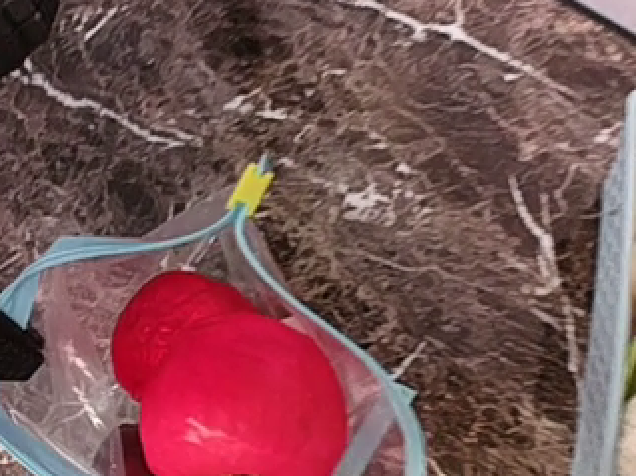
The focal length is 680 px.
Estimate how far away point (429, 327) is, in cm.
36.5
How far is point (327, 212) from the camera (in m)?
0.409
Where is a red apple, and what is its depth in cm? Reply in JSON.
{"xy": [244, 415], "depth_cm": 21.4}
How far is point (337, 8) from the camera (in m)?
0.507
